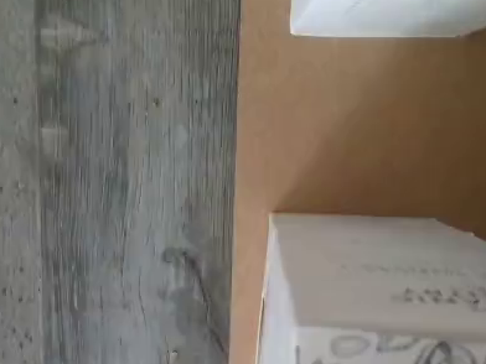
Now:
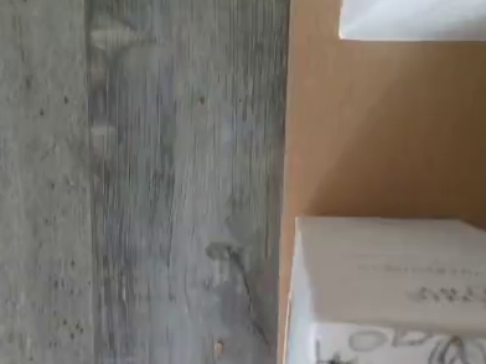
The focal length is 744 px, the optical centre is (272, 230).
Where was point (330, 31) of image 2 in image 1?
[283, 28]
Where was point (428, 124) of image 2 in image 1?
[382, 123]
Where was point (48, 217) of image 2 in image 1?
out of view
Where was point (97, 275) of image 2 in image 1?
[47, 282]
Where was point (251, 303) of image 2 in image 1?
[207, 311]
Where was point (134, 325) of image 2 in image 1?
[86, 333]
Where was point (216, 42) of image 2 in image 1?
[171, 42]
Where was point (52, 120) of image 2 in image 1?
[1, 121]
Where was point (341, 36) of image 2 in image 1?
[293, 32]
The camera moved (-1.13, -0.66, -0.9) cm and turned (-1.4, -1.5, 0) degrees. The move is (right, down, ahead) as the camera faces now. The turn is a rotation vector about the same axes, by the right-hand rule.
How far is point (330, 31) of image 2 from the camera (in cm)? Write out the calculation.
Same point in image 1: (283, 28)
Lens distortion: small
With the camera's turn undone = (283, 28) rotated by (1.4, 1.5, 0) degrees = (303, 8)
Parallax in x = 303 - 330 = -27 px
Pixels from centre = 303 - 272 = 31 px
Depth = (focal length * move right - pixels from centre * move ahead) / parallax = (744 * (-1.13) - 31 * (-0.9)) / (-27) = (-840.72 - (-27.9)) / (-27) = -812.82 / (-27) = 30.1 cm
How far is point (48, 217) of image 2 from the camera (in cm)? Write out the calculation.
Same point in image 1: out of view, so can't triangulate
Depth ~ 36.8 cm
